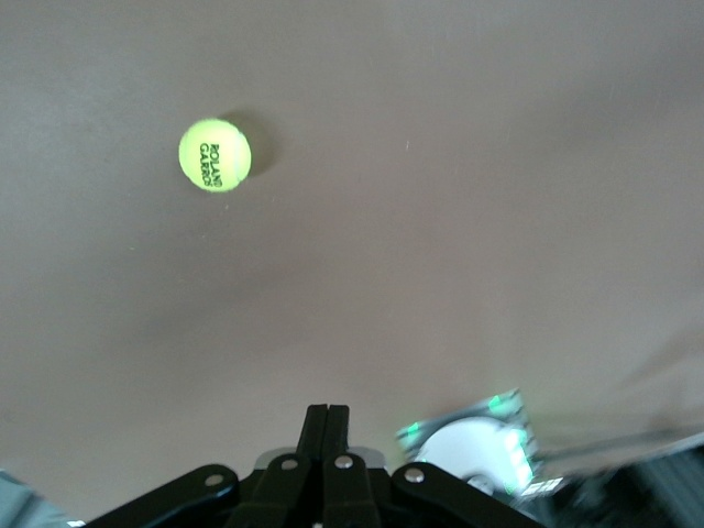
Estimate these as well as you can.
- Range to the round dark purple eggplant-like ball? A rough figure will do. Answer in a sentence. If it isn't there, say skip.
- skip
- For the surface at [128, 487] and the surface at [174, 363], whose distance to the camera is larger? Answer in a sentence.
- Given the surface at [128, 487] and the surface at [174, 363], the farther one from the lens is the surface at [128, 487].
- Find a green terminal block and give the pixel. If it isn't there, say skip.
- skip
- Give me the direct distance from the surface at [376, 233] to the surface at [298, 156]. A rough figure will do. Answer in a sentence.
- A string stretched from the surface at [376, 233] to the surface at [298, 156] would measure 13 cm.
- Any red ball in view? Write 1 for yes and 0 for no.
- 0
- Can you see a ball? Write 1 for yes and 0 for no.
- 1
